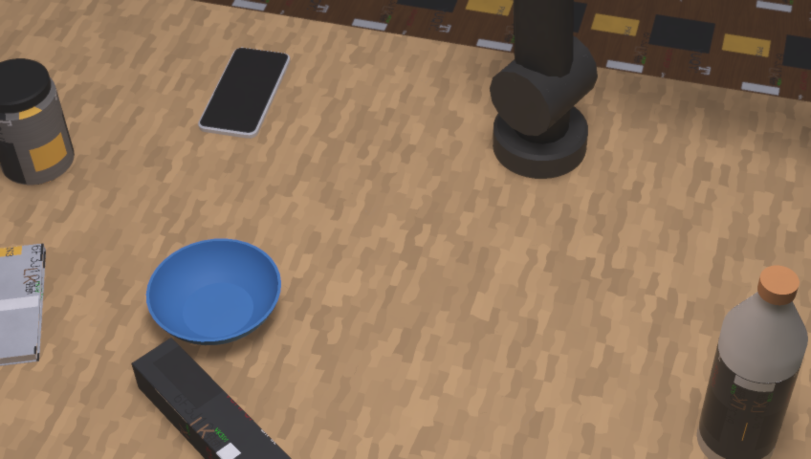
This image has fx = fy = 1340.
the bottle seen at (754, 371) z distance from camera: 3.5 ft.
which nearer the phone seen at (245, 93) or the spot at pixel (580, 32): The phone seen at (245, 93).
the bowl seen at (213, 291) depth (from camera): 4.4 ft.
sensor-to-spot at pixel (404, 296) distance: 4.3 ft.
